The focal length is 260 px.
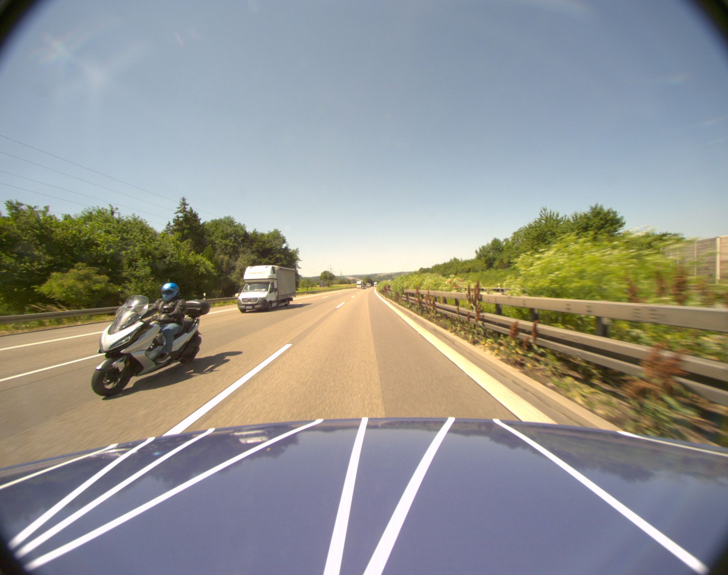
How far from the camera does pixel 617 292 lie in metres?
3.75

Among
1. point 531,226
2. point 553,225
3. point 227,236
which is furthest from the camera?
point 227,236

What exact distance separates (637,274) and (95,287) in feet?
82.3

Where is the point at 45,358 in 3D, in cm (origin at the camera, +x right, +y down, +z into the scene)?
(-856, 183, 684)

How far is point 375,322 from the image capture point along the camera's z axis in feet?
37.5

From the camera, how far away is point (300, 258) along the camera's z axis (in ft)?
229

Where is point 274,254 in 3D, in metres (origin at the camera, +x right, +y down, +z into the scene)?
(-20.31, -7.95, 57.37)

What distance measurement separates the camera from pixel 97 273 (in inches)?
744

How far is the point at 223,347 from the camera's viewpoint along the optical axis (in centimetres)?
744

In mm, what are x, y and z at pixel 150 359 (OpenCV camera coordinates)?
(-3523, 1136, 4181)

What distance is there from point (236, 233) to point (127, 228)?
33.0 metres

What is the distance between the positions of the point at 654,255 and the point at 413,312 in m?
9.77

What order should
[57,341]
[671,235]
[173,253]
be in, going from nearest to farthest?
[57,341] < [173,253] < [671,235]

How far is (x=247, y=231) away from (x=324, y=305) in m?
43.0

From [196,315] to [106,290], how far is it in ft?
60.0

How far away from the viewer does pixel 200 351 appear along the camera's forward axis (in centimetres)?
531

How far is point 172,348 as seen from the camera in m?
4.65

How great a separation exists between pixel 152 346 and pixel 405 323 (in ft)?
27.0

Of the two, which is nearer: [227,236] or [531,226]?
[531,226]

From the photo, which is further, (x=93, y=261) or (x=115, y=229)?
(x=115, y=229)

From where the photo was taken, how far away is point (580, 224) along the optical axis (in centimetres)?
3944

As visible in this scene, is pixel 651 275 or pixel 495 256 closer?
pixel 651 275

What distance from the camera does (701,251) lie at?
2947mm
